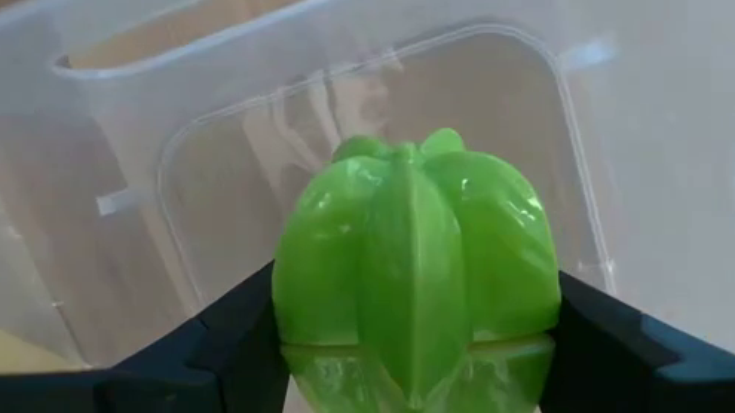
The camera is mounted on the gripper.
Measured from the camera, the surface at 110,18 is 14.1 cm away.
The depth of the surface at 205,127 is 14.4 cm.
The camera sees the surface at 207,184 at a depth of 14.8 cm.
In this photo, of the surface at 268,357 and the surface at 12,69, the one closer to the camera is the surface at 268,357.
Of the two, the surface at 518,363 and the surface at 478,116, the one nearest the camera is the surface at 518,363.
